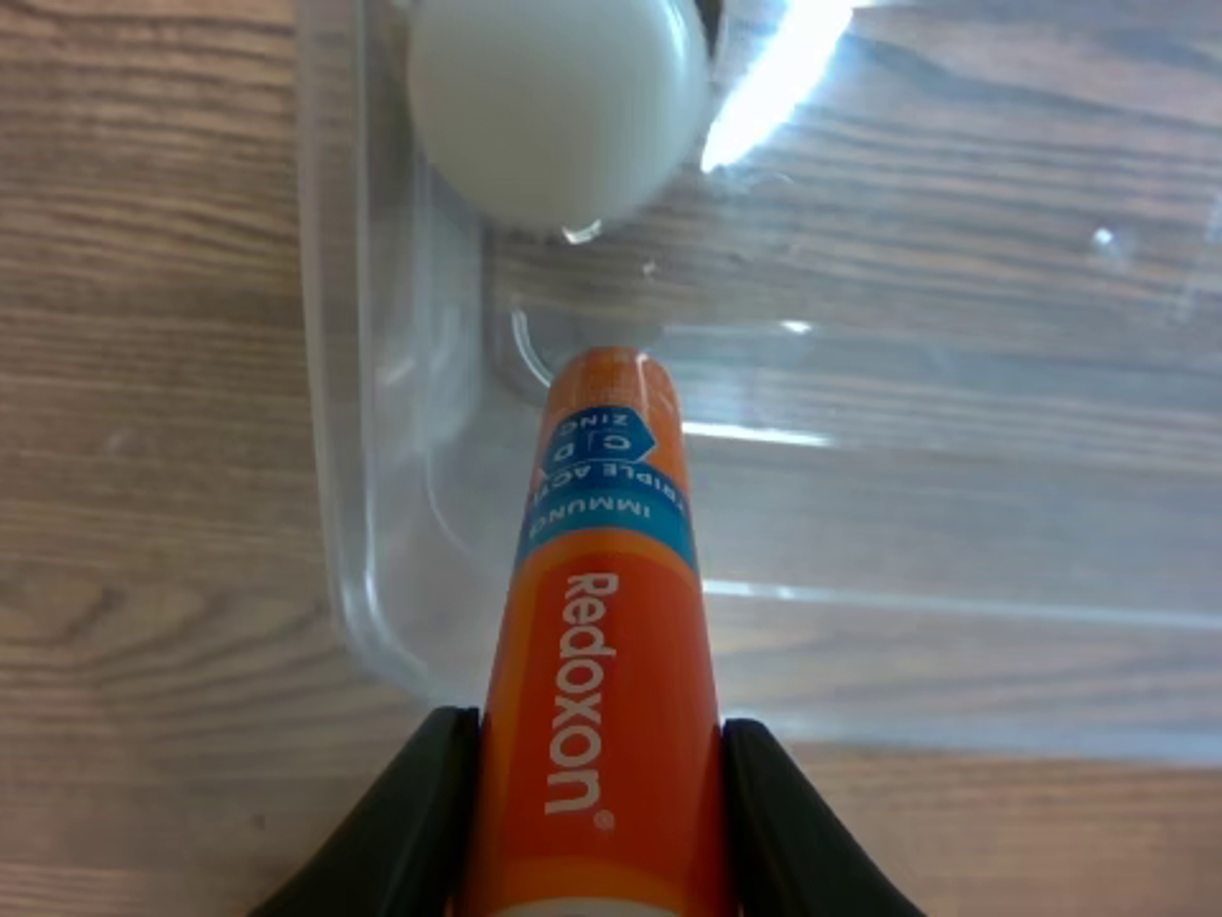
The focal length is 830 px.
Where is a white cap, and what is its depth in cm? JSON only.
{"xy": [558, 85], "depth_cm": 7.9}
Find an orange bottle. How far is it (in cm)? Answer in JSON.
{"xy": [599, 836], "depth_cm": 6.9}
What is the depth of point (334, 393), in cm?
21.5
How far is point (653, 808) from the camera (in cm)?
7.3
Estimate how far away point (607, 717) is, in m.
0.080
